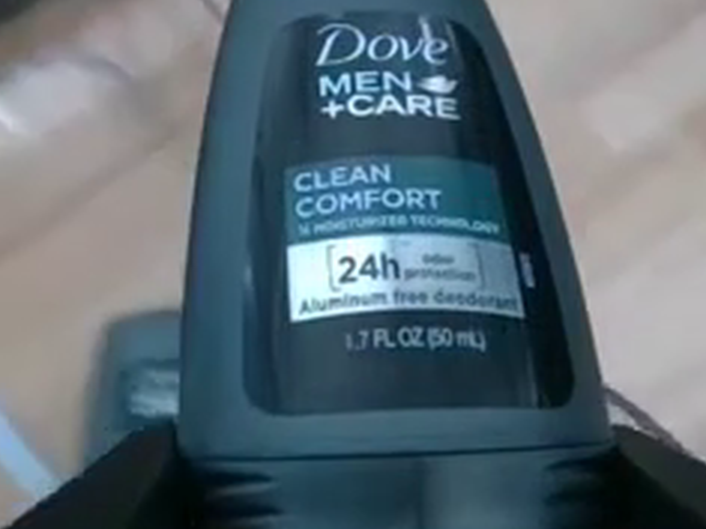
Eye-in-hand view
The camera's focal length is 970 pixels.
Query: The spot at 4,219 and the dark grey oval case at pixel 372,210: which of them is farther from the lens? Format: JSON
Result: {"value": "spot at 4,219"}
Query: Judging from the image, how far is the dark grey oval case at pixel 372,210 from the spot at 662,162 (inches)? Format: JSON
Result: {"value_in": 9.0}
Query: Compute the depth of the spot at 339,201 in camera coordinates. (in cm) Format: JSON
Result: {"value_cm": 9.9}
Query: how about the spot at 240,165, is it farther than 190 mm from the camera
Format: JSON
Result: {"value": false}
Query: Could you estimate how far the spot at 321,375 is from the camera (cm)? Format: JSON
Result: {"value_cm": 9.1}
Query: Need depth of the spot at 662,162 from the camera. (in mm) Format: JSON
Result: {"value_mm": 305}
